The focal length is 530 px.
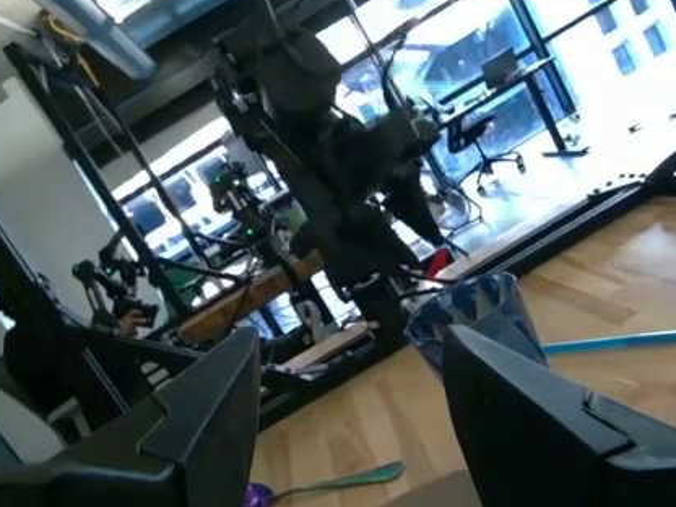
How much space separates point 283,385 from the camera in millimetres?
651

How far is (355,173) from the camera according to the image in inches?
18.34

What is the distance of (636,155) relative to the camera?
11.258 feet

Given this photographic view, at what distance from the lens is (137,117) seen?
13.721ft

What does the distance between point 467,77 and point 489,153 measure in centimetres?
68.9

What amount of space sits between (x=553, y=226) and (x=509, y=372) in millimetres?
692

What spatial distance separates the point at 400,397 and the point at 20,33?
3745 millimetres

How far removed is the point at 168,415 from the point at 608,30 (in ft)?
16.951

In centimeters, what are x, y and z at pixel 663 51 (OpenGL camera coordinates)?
(261.2, 162.5, -437.1)

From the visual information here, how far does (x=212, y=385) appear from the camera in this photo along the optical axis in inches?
2.99

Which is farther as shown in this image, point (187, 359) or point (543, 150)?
point (543, 150)

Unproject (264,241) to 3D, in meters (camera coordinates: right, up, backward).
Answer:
(-0.247, 0.040, -1.746)

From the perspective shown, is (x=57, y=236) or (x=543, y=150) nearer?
(x=57, y=236)

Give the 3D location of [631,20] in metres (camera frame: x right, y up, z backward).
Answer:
(2.345, 1.868, -4.353)

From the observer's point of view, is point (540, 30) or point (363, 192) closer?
point (363, 192)

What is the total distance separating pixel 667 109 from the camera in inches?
149.70

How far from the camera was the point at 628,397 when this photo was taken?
0.381m

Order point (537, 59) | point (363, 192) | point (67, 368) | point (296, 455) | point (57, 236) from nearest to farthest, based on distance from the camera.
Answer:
point (363, 192), point (296, 455), point (67, 368), point (57, 236), point (537, 59)

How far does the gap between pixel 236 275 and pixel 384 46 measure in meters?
3.209

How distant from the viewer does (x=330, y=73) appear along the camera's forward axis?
1.343 feet

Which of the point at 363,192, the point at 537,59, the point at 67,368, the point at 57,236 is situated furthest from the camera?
the point at 537,59

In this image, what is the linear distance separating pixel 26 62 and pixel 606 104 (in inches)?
166.07

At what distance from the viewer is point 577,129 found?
429.0cm
